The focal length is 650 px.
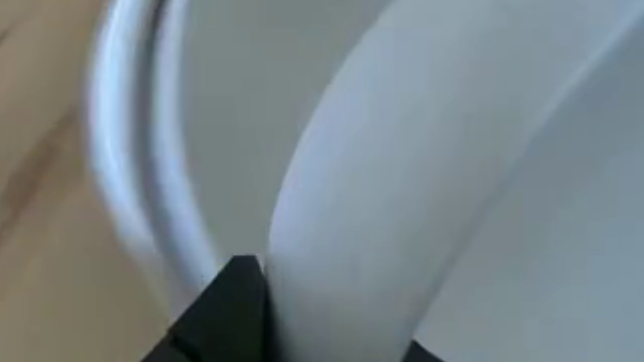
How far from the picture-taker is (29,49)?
9.21 inches

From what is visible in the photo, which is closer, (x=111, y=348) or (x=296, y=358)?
(x=296, y=358)

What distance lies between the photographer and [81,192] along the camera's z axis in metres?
0.25

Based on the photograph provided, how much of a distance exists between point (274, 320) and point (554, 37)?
49mm

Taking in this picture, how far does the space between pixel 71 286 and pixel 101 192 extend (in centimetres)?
4.1

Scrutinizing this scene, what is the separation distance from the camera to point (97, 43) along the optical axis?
0.805 feet

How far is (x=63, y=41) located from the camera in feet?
0.79

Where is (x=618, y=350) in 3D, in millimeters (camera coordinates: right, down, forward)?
(60, 35, 147)

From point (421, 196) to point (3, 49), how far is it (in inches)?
8.02

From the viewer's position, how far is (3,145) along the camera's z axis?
0.764 feet

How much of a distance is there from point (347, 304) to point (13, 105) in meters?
0.20

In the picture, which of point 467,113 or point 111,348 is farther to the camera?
point 111,348

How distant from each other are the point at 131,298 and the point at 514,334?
18.1 cm

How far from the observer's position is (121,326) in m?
0.27

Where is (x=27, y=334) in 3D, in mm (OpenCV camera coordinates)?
(-119, 63, 248)

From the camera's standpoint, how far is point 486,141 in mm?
78

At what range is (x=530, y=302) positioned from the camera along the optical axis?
0.14 meters

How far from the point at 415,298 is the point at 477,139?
0.064 ft

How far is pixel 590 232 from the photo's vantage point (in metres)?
0.14

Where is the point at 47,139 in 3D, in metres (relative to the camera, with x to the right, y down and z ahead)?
(-0.108, -0.016, 0.242)
